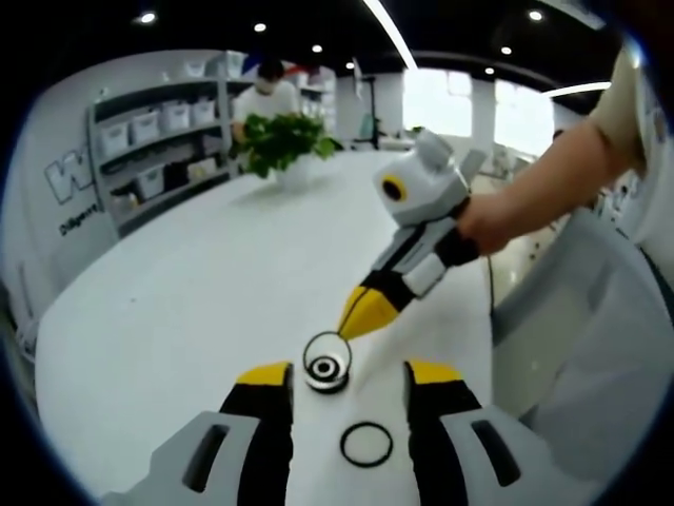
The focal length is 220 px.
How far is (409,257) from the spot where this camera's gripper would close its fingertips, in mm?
98

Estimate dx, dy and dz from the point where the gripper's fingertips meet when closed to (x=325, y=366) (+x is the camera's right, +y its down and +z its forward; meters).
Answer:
(-0.022, 0.045, 0.084)

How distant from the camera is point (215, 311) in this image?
0.29m

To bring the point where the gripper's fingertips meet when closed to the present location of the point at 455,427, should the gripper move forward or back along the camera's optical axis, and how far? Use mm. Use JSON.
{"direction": "back", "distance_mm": 67}

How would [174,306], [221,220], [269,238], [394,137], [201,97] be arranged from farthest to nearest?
1. [394,137]
2. [201,97]
3. [221,220]
4. [269,238]
5. [174,306]

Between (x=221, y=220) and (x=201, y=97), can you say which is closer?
(x=221, y=220)

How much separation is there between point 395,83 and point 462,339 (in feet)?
18.47

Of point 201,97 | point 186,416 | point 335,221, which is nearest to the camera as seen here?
point 186,416

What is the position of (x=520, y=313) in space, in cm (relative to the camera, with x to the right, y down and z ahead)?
(22.7, 7.0, 21.8)

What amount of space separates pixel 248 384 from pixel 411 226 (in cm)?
19.6

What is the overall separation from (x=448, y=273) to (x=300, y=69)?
424.1cm

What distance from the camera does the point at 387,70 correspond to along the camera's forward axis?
12.377ft

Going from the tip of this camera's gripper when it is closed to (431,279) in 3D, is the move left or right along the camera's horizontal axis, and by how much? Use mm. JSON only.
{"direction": "right", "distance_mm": 61}

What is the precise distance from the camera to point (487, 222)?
181 mm

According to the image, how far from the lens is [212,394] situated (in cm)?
17.9

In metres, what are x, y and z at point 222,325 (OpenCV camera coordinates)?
(-0.167, 0.090, 0.265)

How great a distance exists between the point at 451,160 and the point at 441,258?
87 mm

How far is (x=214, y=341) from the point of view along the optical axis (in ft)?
0.79

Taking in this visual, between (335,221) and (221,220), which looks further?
(221,220)

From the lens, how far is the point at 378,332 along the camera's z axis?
253 mm

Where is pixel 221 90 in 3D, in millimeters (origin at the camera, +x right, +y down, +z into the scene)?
(-1262, -1735, 1542)

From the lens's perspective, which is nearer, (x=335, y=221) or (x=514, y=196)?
(x=514, y=196)

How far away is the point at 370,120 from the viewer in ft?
5.68

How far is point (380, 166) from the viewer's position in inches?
43.45

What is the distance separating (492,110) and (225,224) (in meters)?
5.59

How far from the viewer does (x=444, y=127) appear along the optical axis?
402.1 cm

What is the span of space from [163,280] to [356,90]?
1.94 meters
